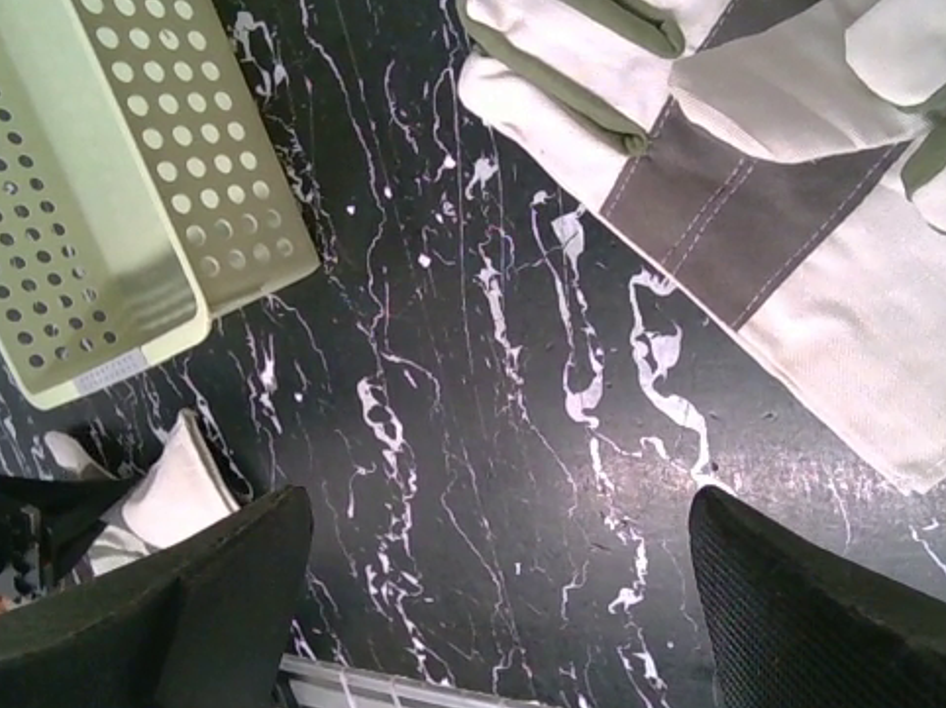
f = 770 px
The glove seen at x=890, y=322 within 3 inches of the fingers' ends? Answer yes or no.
No.
